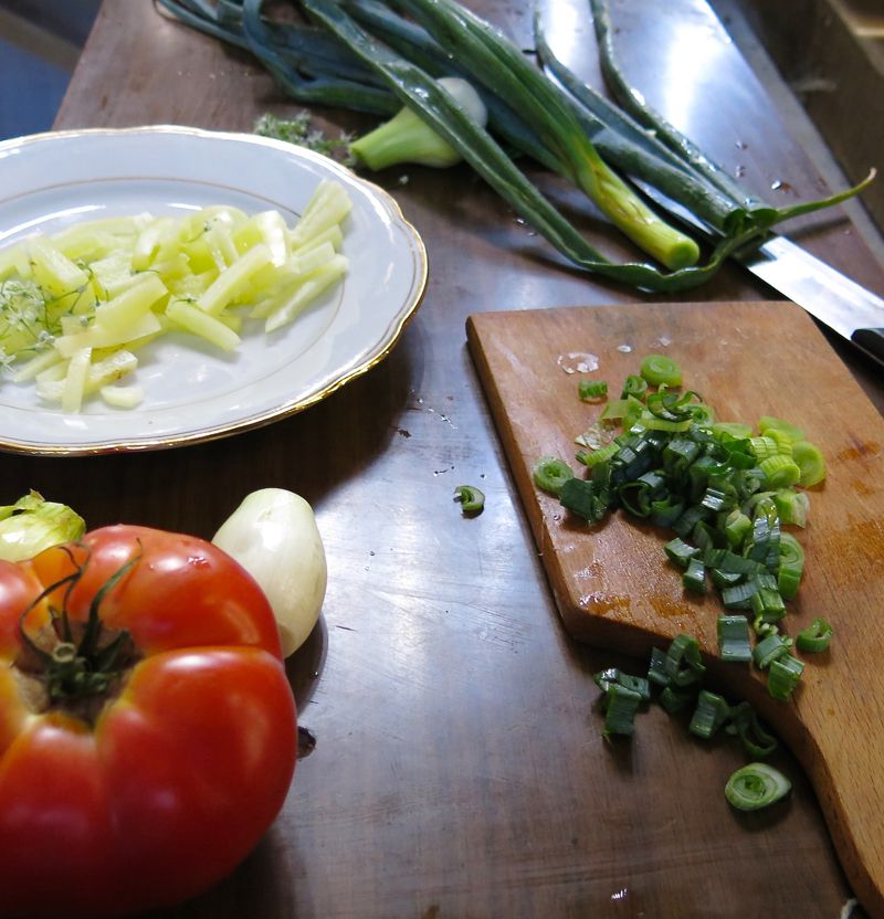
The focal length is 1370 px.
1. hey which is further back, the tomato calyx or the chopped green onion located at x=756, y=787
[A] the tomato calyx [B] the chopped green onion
B
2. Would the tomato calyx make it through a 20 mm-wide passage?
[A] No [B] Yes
A
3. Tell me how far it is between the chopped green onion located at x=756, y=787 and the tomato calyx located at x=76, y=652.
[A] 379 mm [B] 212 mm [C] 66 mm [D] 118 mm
B
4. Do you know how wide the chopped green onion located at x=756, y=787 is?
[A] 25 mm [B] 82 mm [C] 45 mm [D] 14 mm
D
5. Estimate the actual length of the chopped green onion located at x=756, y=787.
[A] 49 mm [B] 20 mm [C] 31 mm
B
